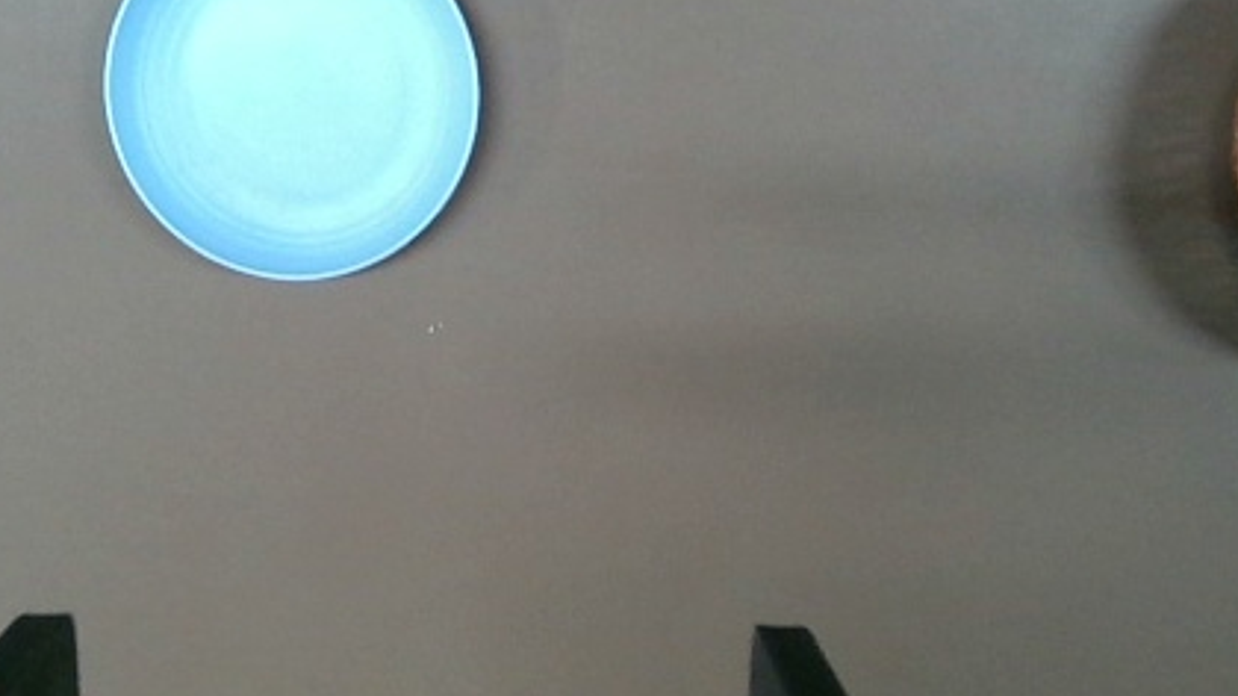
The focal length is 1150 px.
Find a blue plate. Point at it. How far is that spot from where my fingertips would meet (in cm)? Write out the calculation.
Where the fingertips would meet: pixel (415, 692), depth ≈ 16.4 cm
Blue plate: pixel (293, 89), depth ≈ 61.7 cm
Ahead = object depth − fingertip depth = 61.7 − 16.4 = 45.3 cm
Right of the fingertips ≈ -9.4 cm
Down from the fingertips ≈ -15.4 cm
Total distance = √(ahead² + right² + down²) = √(45.3² + (-9.4)² + (-15.4)²) = 48.8 cm
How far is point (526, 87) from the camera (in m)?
0.619
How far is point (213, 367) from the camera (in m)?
0.658
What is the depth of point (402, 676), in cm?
69.1
